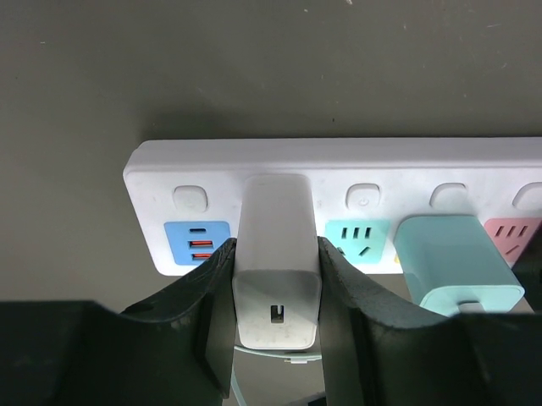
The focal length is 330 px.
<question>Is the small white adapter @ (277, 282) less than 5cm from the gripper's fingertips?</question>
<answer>yes</answer>
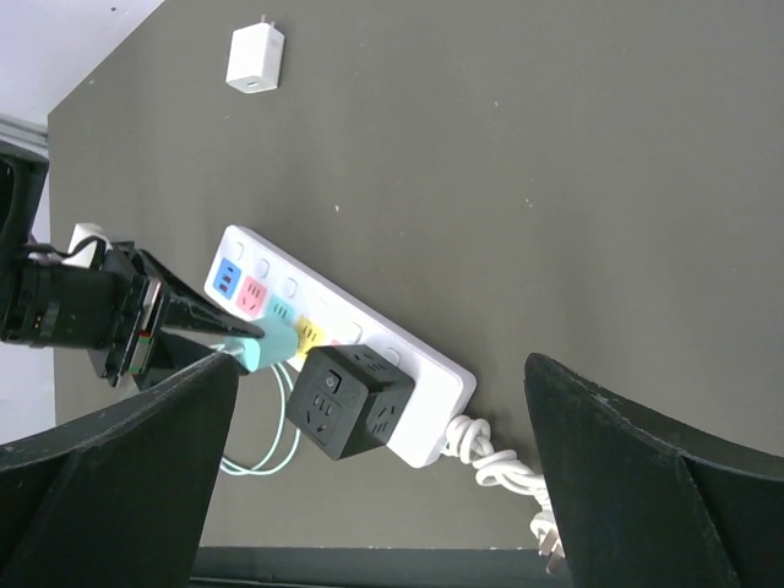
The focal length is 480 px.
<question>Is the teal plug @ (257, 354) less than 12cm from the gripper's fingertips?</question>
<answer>no</answer>
